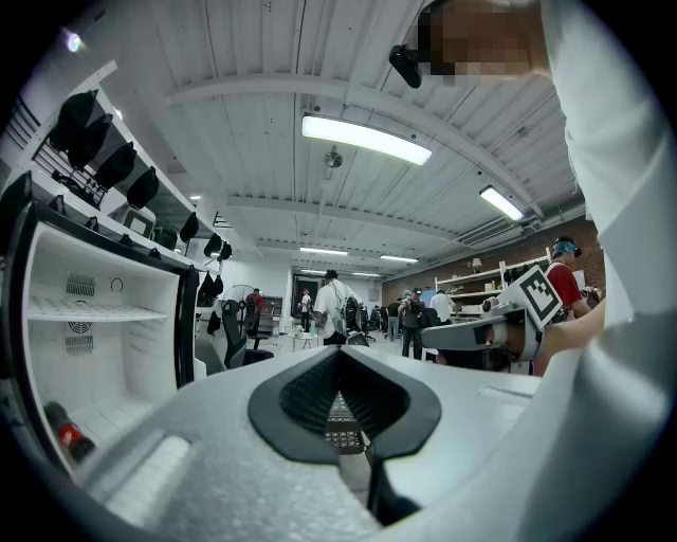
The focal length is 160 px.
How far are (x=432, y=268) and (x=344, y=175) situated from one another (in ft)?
13.593

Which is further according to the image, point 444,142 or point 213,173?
point 213,173

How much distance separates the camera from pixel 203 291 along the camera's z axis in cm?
138.3

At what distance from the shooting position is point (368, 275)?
16.843ft

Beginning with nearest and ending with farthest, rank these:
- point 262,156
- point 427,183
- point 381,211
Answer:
point 262,156, point 427,183, point 381,211

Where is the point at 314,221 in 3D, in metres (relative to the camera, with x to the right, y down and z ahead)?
(-0.487, -0.992, 3.322)

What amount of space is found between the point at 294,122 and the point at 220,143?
0.993m

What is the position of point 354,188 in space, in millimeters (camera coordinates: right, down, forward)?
(271, -1232, 2328)

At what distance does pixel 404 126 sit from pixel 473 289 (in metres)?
4.140

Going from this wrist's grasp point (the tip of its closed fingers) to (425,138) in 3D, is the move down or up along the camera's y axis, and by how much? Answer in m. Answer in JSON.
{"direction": "up", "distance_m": 1.487}

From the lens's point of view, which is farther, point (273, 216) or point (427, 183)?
point (273, 216)

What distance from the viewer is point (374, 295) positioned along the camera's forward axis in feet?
16.941

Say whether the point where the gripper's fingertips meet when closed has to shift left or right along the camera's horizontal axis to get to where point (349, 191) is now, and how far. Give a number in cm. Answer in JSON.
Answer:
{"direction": "right", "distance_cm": 18.4}

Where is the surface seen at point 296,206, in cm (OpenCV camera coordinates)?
(-72.1, -108.3, 267.9)

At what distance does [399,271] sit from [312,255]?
2.926 metres

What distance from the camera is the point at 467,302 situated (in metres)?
3.554

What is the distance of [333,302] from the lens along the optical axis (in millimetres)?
1842

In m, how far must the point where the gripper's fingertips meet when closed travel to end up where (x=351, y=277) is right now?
4.995

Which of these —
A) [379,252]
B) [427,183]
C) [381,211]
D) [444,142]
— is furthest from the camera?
[379,252]

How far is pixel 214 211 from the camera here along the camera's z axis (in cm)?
212.9

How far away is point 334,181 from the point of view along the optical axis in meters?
2.186

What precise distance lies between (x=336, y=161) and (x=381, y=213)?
1.802 m

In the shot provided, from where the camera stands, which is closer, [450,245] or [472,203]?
[472,203]

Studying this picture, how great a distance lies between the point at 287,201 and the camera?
265.1cm

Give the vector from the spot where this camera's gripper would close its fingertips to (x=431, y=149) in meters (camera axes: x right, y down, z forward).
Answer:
(0.885, -1.184, 1.078)

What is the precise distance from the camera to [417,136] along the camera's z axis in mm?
1334

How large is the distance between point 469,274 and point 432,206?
259.4 centimetres
